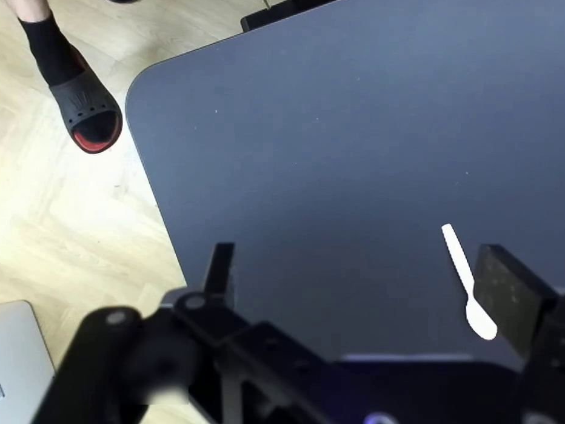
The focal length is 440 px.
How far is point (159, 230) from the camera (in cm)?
134.1
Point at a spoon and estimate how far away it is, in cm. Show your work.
Location: (464, 272)
Opposite edges: (442, 234), (489, 340)
Size in the image = √((489 − 442)² + (340 − 234)²) = 116 px
True size ≈ 14.5 cm
Distance = focal length × true size ÷ size in the image = 440 × 14.5 ÷ 116 = 55.0 cm
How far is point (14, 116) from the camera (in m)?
1.299
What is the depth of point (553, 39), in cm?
46.8
